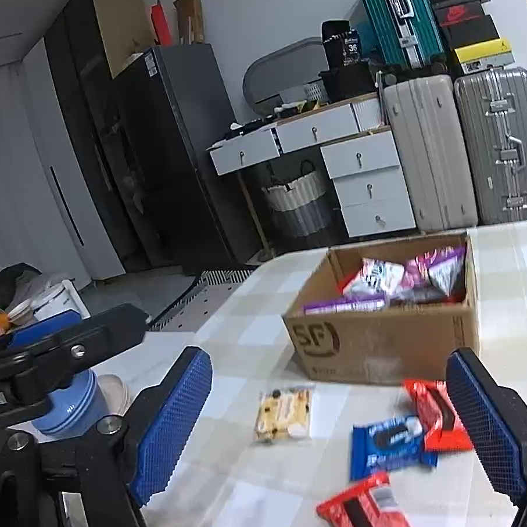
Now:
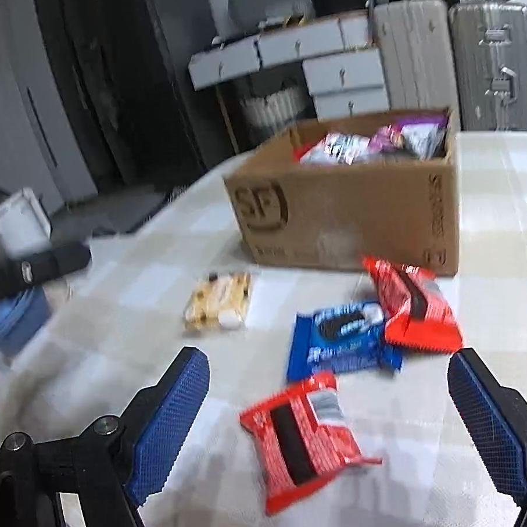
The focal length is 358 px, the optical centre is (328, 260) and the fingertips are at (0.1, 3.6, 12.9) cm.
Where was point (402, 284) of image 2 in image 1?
[436, 404]
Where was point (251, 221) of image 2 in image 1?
[307, 348]
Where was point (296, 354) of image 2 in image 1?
[356, 459]
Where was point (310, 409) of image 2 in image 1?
[373, 501]
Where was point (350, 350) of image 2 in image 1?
[399, 455]
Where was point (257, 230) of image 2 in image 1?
[313, 355]
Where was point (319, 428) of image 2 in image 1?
[381, 514]
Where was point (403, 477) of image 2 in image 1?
out of view
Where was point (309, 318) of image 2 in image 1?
[364, 429]
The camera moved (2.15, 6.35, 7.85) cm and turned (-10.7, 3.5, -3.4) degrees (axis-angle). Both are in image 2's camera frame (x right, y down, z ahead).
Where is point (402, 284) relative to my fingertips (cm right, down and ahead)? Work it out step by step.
In image 1: (436, 404)
Lens distortion: too large to triangulate
Depth ≈ 25.3 cm
Right of the camera = (x − centre x) × depth / focal length = (402 − 328) × 25.3 / 358 = 5.2 cm
Down from the camera = (y − centre y) × depth / focal length = (284 − 260) × 25.3 / 358 = 1.7 cm
From the fingertips = (right, down, depth) − fingertips = (5.2, 1.7, 25.3) − (0.1, 3.6, 12.9) = (5.1, -1.9, 12.4) cm
Between the fingers? no
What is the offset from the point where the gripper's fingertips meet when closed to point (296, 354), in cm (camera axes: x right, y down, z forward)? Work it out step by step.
In image 1: (356, 459)
Lens distortion: too large to triangulate
Depth ≈ 26.7 cm
Right of the camera ≈ -2.5 cm
Down from the camera ≈ 7.2 cm
From the fingertips = (right, down, depth) − fingertips = (-2.5, 7.2, 26.7) − (0.1, 3.6, 12.9) = (-2.6, 3.6, 13.8) cm
Between the fingers? no
